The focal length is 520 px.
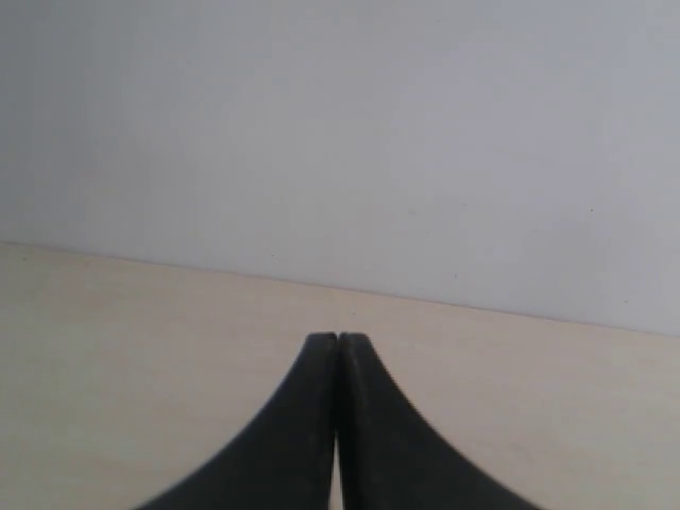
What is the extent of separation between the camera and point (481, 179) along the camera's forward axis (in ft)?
2.21

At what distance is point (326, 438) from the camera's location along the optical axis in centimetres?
7.9

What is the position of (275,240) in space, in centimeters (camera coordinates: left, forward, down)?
(8.3, 69.6, 1.2)

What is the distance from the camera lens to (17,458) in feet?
1.23

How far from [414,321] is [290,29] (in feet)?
1.26

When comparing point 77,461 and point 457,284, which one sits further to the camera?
point 457,284

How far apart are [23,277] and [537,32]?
2.158ft

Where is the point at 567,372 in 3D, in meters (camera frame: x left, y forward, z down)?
(-0.267, 0.613, 0.164)

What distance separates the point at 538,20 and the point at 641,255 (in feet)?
1.16

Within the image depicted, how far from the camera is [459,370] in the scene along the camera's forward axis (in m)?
0.58

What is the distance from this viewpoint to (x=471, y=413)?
50.6cm

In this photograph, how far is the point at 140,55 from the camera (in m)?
0.60

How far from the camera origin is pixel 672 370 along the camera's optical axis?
658mm

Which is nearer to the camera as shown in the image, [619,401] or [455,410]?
[455,410]

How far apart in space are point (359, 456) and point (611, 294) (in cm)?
77.6

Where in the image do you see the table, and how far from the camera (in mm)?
[129, 352], 511 mm

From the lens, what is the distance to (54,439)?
396mm

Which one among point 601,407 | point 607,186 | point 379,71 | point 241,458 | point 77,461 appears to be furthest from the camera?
point 607,186
